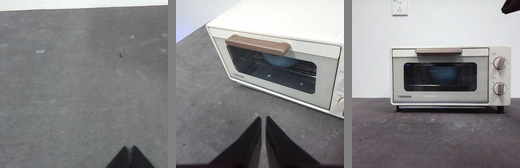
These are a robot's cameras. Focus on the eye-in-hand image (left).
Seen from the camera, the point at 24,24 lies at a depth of twenty-six inches.
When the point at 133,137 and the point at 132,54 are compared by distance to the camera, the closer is the point at 133,137.
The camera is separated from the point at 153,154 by eleven inches.
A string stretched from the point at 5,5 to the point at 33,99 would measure seventeen inches.
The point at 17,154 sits twelve inches from the camera.
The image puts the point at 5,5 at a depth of twenty-nine inches.
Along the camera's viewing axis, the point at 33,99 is fifteen inches out.
